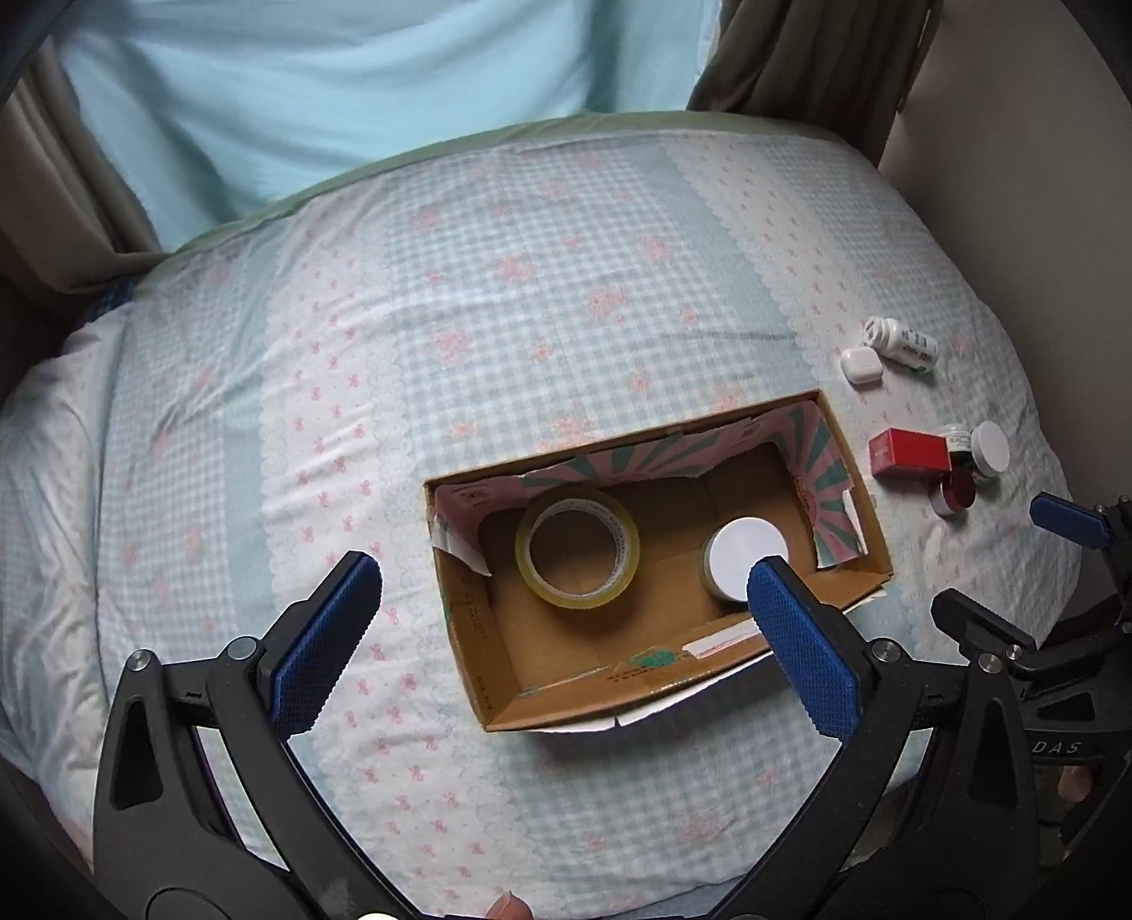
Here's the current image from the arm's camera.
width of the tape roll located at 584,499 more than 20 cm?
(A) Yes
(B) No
(B)

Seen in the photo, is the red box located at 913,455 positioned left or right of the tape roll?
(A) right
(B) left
(A)

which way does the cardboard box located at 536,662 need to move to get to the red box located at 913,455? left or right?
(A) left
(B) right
(B)

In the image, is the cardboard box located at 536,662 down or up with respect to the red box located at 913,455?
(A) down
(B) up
(A)

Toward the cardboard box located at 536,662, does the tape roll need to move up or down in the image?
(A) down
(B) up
(A)

